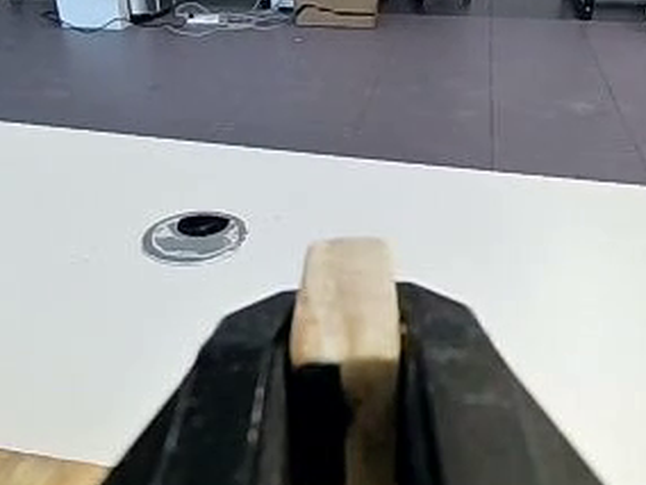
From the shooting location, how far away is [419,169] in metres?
0.407

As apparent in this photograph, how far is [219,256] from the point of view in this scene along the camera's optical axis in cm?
33.9

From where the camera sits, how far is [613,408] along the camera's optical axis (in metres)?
0.243

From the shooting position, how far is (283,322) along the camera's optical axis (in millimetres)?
82

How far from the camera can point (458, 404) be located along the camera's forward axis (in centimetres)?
6.6

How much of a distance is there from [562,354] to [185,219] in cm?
20.4

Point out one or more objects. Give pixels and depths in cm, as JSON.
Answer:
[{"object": "thin bar", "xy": [342, 308], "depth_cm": 8.2}]

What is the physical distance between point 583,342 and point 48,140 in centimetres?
35.2

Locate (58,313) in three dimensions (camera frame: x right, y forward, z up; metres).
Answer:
(-0.114, 0.308, -0.030)

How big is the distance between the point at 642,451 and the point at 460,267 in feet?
0.391

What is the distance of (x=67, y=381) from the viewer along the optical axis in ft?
0.896

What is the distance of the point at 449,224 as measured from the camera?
0.354m

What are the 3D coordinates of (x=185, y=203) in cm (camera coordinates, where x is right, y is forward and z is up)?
(-7.5, 38.3, 2.1)

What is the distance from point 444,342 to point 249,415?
23mm

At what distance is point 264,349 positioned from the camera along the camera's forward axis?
0.250 feet
